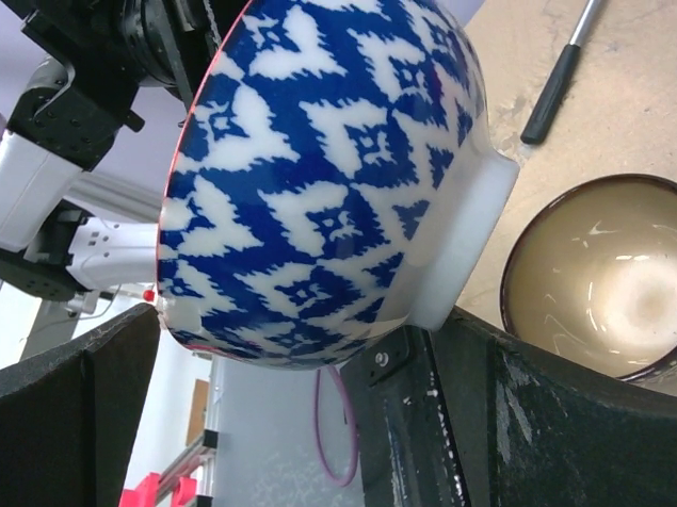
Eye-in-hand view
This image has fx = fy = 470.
State the lateral offset of the bowl at (339, 185) with respect to the gripper tips.
Answer: 9mm to the right
